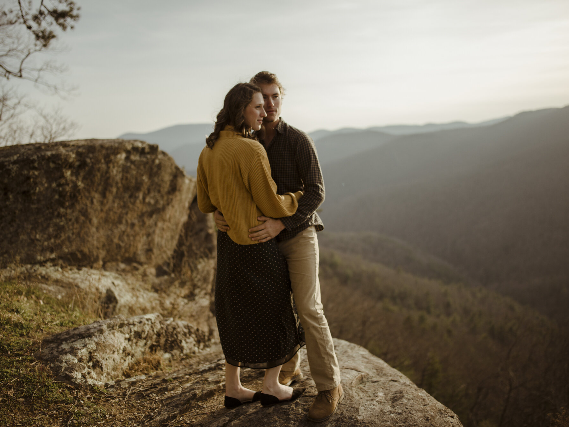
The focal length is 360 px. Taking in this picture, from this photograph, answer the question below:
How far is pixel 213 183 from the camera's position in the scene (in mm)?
2467

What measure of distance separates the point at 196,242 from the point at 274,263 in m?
5.56

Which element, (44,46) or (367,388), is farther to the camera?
(44,46)

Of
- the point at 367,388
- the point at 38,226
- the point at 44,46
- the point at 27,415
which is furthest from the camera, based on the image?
the point at 44,46

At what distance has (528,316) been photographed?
150 ft

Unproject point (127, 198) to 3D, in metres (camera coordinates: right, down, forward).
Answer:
(-2.56, -0.24, 5.90)

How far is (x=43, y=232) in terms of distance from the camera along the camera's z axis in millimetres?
4748

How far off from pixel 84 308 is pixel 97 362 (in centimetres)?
144

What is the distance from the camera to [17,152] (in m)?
4.72

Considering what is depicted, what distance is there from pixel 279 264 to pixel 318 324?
0.50 meters

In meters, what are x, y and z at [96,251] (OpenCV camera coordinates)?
(-2.83, 0.57, 5.44)

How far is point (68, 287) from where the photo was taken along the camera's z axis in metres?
4.62

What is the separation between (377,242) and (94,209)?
2950 inches

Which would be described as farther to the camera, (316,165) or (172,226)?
(172,226)

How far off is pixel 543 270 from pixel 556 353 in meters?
44.8

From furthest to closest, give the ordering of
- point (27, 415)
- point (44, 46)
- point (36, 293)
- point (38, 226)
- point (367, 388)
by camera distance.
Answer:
1. point (44, 46)
2. point (38, 226)
3. point (36, 293)
4. point (367, 388)
5. point (27, 415)

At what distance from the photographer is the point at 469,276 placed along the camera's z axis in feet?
241

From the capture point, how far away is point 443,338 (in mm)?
36474

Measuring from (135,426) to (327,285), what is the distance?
35.3 meters

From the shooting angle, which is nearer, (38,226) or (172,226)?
(38,226)

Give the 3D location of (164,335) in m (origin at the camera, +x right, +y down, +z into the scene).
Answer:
(-1.34, 1.35, 4.02)

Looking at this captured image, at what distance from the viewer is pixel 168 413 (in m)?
2.86

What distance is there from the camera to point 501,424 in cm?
2175
